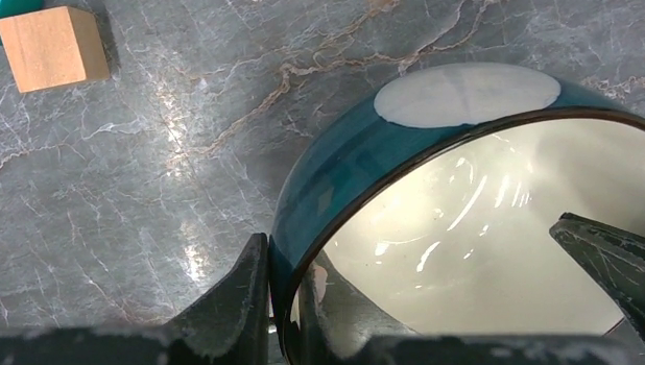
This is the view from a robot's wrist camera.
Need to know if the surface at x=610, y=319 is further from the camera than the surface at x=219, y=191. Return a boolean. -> false
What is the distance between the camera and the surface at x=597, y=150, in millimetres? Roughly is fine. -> 133mm
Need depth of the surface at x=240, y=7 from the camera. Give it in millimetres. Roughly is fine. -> 175mm
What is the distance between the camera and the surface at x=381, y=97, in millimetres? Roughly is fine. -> 116mm
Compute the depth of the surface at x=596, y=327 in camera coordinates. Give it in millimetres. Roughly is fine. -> 147mm
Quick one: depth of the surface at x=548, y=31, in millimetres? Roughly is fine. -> 192mm
